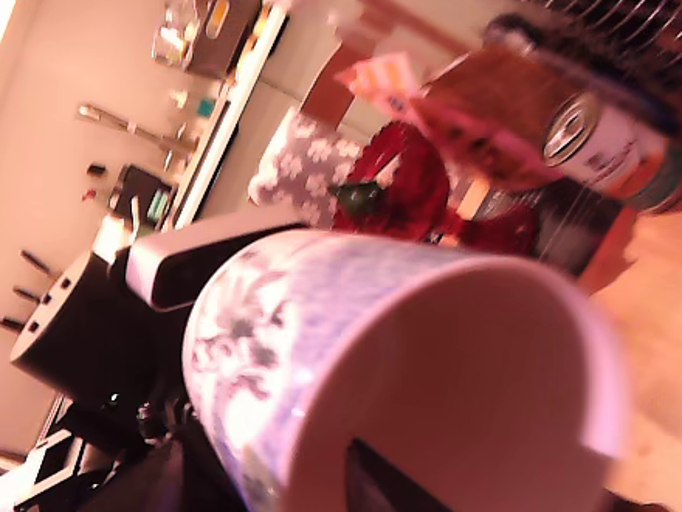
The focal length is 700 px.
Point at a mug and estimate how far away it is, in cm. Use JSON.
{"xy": [475, 366], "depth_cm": 17.9}
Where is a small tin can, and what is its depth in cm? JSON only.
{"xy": [619, 157], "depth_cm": 47.0}
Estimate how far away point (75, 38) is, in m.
2.156
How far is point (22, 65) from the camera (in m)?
2.156
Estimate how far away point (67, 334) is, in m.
0.295
